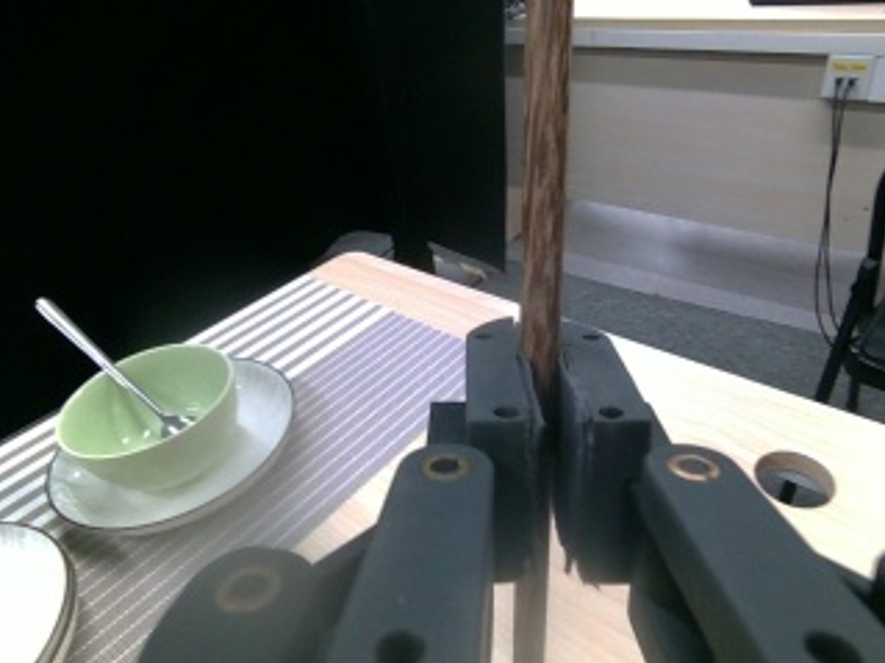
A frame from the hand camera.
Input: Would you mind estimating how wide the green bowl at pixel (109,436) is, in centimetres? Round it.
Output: The width of the green bowl at pixel (109,436) is 12cm.
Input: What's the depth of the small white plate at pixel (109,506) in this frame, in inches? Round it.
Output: The distance from the camera to the small white plate at pixel (109,506) is 17in.
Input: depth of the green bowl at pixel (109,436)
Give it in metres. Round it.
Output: Along the camera's viewing axis, the green bowl at pixel (109,436) is 0.46m out.
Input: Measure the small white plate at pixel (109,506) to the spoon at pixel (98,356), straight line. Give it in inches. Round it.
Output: The distance separating the small white plate at pixel (109,506) and the spoon at pixel (98,356) is roughly 5in.
